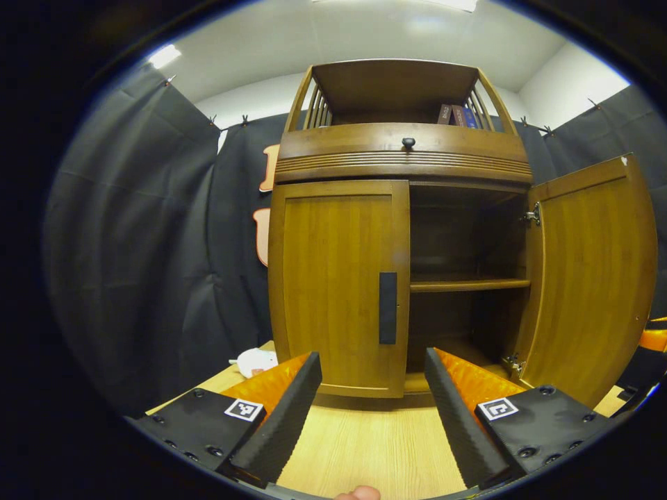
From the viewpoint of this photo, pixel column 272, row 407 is 7.7 cm away.
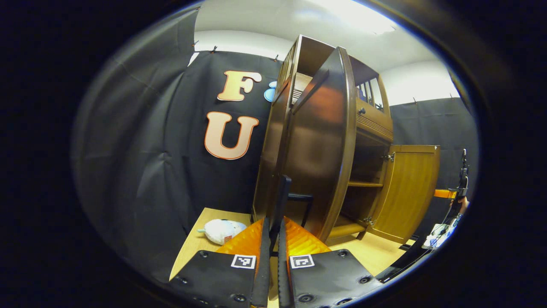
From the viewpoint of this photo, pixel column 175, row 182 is 80.5 cm away.
